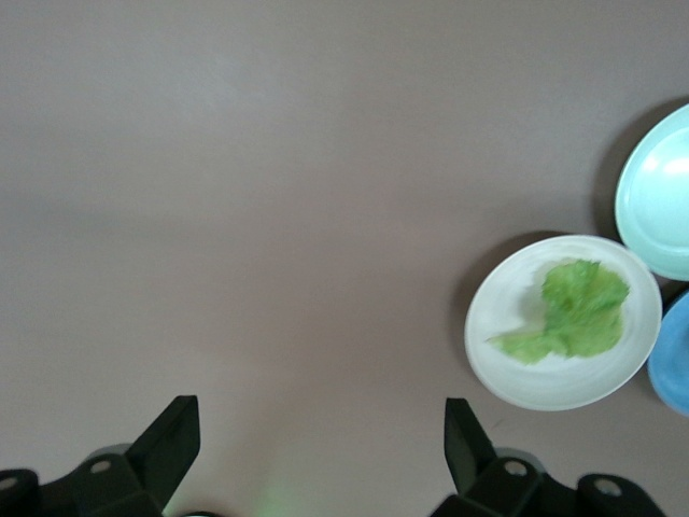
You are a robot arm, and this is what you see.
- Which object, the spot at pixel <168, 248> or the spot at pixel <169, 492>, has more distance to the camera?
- the spot at pixel <168, 248>
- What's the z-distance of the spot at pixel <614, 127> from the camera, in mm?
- about 451 millimeters
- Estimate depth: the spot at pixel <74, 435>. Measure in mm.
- about 601 millimeters
